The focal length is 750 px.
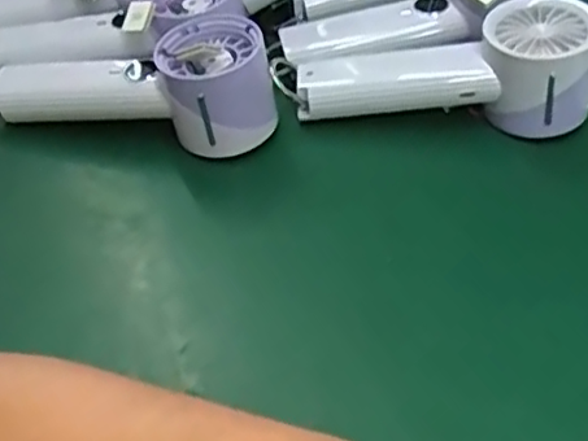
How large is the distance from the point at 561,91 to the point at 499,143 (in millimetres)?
52

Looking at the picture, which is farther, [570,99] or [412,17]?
[412,17]

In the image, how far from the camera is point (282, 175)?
1.447 ft

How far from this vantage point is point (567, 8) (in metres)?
0.429

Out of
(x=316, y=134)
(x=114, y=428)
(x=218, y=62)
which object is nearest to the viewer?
(x=114, y=428)

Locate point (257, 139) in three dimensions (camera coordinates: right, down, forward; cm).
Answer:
(-2.2, -4.8, 44.2)

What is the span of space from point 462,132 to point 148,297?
21.8 cm

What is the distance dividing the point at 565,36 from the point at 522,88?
0.122 feet

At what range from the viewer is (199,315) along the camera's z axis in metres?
0.371

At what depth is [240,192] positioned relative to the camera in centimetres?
43.2

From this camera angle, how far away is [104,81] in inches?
17.27

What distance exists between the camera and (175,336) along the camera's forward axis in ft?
1.189

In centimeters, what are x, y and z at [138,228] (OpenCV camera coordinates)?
(-8.5, 0.5, 40.6)

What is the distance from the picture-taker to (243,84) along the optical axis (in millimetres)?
413

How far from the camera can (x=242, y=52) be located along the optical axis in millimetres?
430

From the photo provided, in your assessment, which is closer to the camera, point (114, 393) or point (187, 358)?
point (114, 393)

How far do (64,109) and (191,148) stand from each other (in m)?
0.084

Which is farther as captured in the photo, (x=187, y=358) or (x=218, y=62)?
(x=218, y=62)

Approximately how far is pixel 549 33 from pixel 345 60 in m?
0.118

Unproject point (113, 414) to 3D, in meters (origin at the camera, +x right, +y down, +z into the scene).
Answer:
(-0.061, 0.066, 0.256)

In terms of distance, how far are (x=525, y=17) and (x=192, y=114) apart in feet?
0.672

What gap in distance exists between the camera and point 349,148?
0.454 m

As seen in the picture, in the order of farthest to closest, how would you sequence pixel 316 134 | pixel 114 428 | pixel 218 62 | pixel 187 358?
1. pixel 316 134
2. pixel 218 62
3. pixel 187 358
4. pixel 114 428
